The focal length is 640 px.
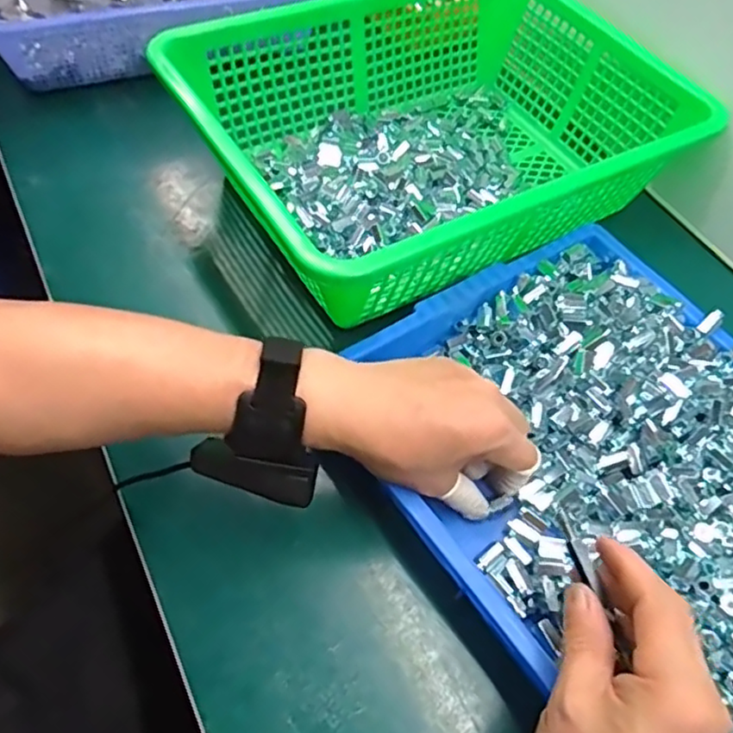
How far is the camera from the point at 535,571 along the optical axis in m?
0.389

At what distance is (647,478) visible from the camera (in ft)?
1.374

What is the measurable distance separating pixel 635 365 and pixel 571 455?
0.081m

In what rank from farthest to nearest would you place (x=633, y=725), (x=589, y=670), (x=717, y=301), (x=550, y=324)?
(x=717, y=301), (x=550, y=324), (x=589, y=670), (x=633, y=725)

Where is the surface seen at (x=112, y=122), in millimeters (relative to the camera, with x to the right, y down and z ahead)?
(-255, -246, 659)

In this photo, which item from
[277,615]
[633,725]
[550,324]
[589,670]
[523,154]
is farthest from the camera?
[523,154]

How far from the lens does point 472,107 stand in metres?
0.686

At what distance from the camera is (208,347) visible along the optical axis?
334 millimetres

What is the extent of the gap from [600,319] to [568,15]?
13.04 inches

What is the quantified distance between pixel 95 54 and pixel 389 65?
28.9 centimetres

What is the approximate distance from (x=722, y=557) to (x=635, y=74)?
42.7 centimetres

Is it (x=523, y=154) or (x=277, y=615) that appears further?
(x=523, y=154)

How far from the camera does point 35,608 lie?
0.492 metres

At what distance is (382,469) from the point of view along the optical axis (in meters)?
0.359

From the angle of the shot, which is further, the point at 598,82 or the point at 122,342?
the point at 598,82

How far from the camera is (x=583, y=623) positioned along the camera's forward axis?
0.307 m

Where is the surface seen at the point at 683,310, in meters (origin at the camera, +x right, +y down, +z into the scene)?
(0.243, -0.042, 0.479)

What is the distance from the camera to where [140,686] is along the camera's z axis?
1.529 ft

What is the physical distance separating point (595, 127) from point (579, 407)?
32.1cm

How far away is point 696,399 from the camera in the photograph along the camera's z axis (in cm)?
43.6

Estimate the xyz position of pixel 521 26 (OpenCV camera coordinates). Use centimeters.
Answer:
(16.1, -35.2, 66.1)

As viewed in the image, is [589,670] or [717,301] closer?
[589,670]

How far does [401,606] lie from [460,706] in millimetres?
64
